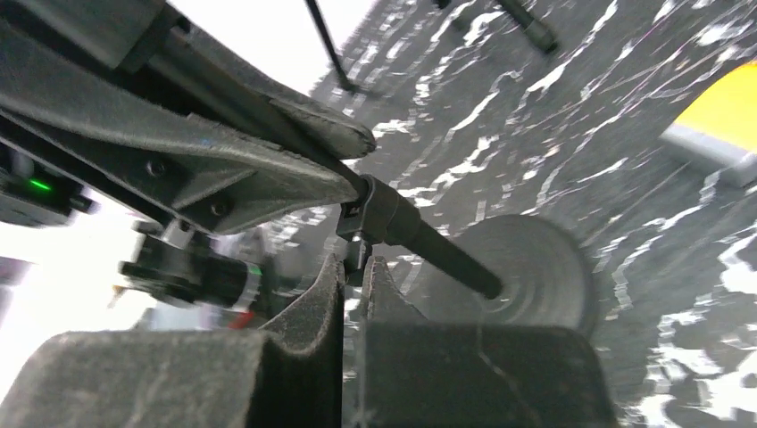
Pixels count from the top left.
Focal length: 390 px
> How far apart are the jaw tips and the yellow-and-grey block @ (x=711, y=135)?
0.189 m
